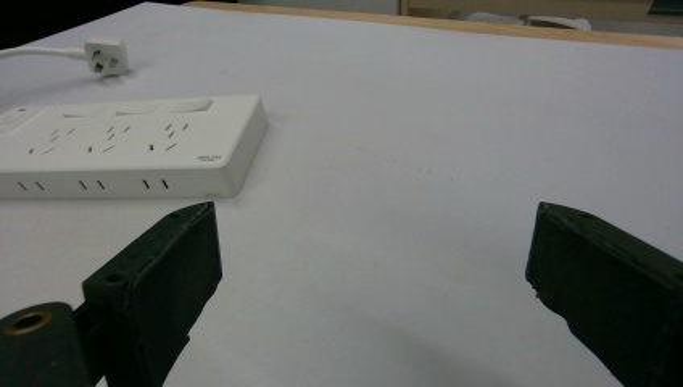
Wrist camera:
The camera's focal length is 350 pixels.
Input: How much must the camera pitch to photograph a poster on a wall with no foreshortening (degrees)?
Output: roughly 43°
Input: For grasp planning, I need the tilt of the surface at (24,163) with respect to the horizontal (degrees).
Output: roughly 3°
